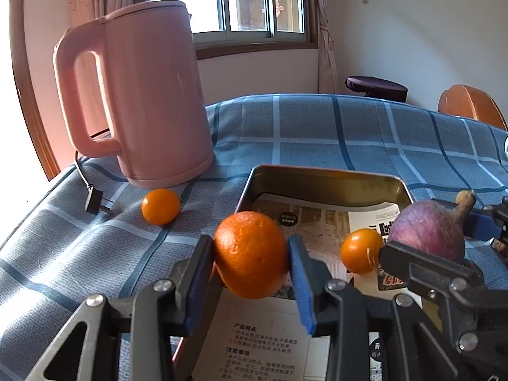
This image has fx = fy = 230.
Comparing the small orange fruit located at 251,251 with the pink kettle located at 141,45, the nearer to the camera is the small orange fruit.
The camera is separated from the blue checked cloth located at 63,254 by 17.6 centimeters.
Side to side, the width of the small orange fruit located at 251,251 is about 3.6 centimeters.
